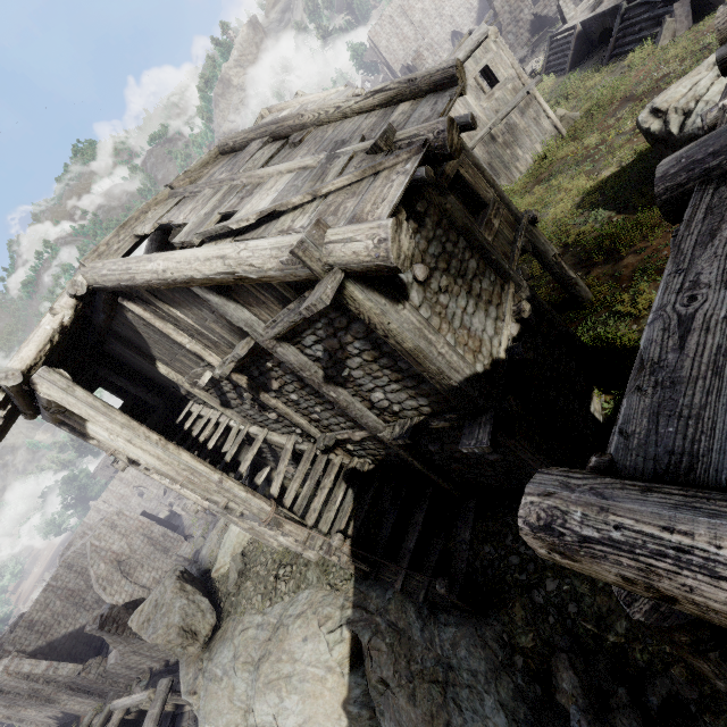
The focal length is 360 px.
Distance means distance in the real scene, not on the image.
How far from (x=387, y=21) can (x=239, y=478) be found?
62825mm

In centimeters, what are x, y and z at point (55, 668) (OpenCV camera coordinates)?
(-2209, 2184, 2603)

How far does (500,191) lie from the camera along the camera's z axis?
7.62m

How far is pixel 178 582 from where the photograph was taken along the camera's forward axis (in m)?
13.8

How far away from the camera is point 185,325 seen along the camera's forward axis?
23.9 feet

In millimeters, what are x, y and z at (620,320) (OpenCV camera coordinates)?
(5806, -961, 8203)

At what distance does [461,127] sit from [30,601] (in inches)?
4269

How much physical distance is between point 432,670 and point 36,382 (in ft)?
28.8

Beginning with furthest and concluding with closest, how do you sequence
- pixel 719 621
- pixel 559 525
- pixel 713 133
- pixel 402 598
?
pixel 402 598, pixel 713 133, pixel 559 525, pixel 719 621

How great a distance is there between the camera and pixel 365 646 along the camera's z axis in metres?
8.20

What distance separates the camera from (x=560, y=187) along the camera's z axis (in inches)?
543

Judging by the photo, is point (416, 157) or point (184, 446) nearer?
point (416, 157)

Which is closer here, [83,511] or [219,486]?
[219,486]

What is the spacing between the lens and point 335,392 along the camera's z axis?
6.63m

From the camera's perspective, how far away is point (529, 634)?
602 cm

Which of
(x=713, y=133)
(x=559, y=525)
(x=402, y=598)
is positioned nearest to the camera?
(x=559, y=525)

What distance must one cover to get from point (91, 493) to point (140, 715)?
72.2 m

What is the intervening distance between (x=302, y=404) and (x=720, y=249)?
7.17 meters

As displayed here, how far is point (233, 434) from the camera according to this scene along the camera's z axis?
10398 millimetres

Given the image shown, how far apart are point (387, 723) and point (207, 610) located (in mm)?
8454

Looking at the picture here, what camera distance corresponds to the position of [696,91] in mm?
8258

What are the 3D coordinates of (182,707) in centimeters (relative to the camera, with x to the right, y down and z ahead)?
(-873, 1656, 1752)

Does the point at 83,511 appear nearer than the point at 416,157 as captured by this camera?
No
